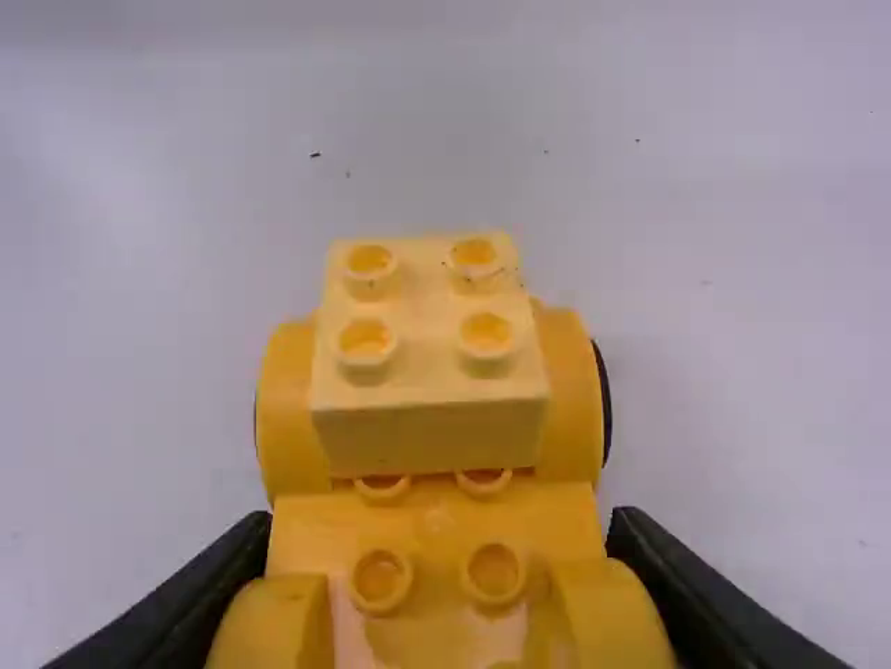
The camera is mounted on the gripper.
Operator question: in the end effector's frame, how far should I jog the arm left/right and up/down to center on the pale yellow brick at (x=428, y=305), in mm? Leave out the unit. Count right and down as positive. -4, -41
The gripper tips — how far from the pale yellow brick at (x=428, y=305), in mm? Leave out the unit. 42
